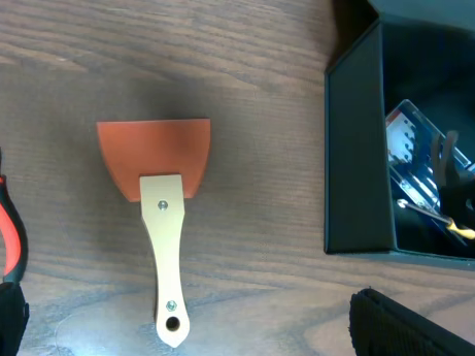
Moving the orange-bladed scraper over to the box at pixel x=431, y=56 requires a horizontal shift in the frame to the right.
Gripper direction (vertical, image) to get closer to the box at pixel x=431, y=56: up.
